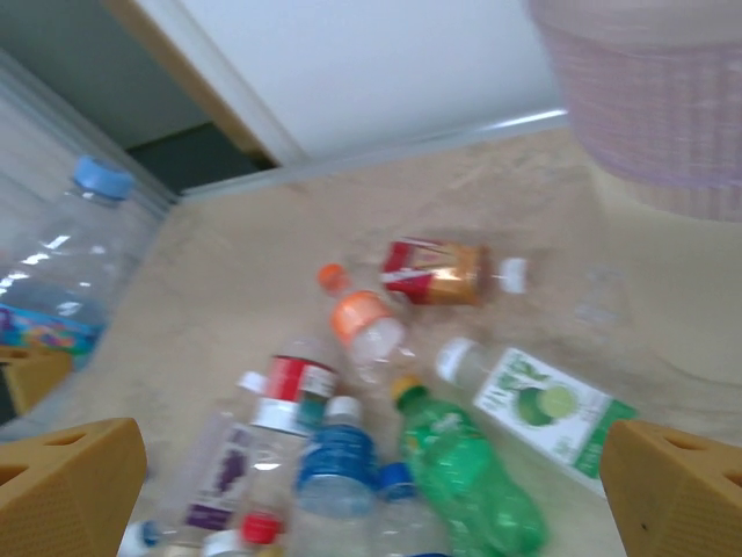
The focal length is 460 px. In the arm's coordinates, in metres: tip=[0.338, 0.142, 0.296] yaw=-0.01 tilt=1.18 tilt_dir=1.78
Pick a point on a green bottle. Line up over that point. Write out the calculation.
Green bottle: pixel (493, 519)
Spot straight below the gripper: below the image
Error right in the image ≈ -0.035 m
Error up in the image ≈ 0.024 m
Image right, in the arm's axes = (cos(yaw), sin(yaw)) = (cos(-0.01), sin(-0.01)) = (1.000, -0.010)
Image up, in the arm's axes = (-sin(yaw), cos(yaw)) = (0.010, 1.000)
Move = error right * image right + error up * image up = -0.035 * (1.000, -0.010) + 0.024 * (0.010, 1.000) = (-0.035, 0.024) m
Target = tip + move = (0.338, 0.142) + (-0.035, 0.024) = (0.303, 0.166) m
Distance to move = sqrt((-0.035)^2 + 0.024^2) = 0.042 m
Lined up already (within 0.02 m)? 0.042 >= 0.02, so no
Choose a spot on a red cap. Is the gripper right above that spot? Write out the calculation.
Red cap: pixel (261, 527)
Spot straight below the gripper: below the image
Error right in the image ≈ -0.235 m
Error up in the image ≈ 0.036 m
Image right, in the arm's axes = (cos(yaw), sin(yaw)) = (cos(-0.01), sin(-0.01)) = (1.000, -0.010)
Image up, in the arm's axes = (-sin(yaw), cos(yaw)) = (0.010, 1.000)
Move = error right * image right + error up * image up = -0.235 * (1.000, -0.010) + 0.036 * (0.010, 1.000) = (-0.235, 0.038) m
Target = tip + move = (0.338, 0.142) + (-0.235, 0.038) = (0.103, 0.180) m
Distance to move = sqrt((-0.235)^2 + 0.038^2) = 0.238 m
Lined up (within 0.02 m)? 0.238 >= 0.02, so no
